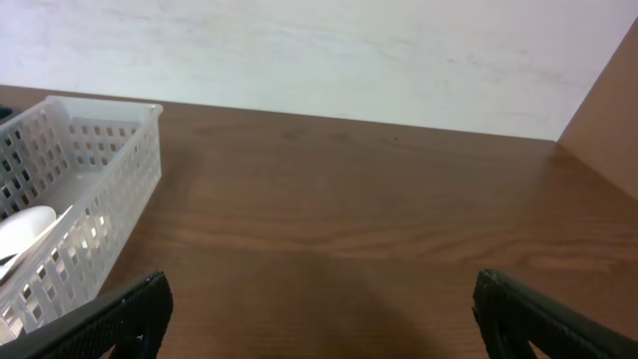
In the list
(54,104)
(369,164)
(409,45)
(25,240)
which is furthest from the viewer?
(409,45)

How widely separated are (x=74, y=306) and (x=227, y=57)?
443mm

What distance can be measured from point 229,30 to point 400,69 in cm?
30.1

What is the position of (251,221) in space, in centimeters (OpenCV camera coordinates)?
(-7.1, 4.9, 35.8)

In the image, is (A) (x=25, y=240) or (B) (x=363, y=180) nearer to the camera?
(A) (x=25, y=240)

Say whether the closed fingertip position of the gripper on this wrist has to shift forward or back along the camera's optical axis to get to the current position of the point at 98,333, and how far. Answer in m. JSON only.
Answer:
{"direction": "back", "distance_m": 0.029}

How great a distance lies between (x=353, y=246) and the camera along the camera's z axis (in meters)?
0.345

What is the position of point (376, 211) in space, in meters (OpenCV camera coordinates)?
(0.074, 0.042, 0.399)

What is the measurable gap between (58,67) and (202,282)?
1.723 ft

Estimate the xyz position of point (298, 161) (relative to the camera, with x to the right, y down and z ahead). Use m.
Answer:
(-0.026, -0.025, 0.476)

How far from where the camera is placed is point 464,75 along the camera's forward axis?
0.586 meters

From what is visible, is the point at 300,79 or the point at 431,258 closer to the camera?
the point at 431,258

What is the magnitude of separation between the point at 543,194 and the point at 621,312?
20.4cm

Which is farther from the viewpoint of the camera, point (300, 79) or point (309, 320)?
point (300, 79)

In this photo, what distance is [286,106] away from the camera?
0.609m

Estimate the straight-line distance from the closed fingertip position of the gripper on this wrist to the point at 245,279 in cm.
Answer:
21.7

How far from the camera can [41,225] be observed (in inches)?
11.90

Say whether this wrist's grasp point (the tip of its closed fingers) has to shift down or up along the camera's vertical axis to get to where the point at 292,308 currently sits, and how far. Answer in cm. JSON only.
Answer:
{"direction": "down", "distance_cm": 7.7}

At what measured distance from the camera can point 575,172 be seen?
56.1cm

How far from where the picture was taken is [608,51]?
1.865 ft

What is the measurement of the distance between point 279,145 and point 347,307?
0.293 metres

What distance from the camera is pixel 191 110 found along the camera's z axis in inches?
22.64

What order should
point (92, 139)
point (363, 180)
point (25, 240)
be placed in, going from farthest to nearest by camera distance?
point (363, 180) > point (92, 139) > point (25, 240)

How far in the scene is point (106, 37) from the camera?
0.532 metres

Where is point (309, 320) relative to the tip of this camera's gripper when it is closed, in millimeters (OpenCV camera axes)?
(-5, 84, 174)

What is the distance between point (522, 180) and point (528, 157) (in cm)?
10.8

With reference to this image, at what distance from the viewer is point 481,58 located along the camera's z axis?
0.570 meters
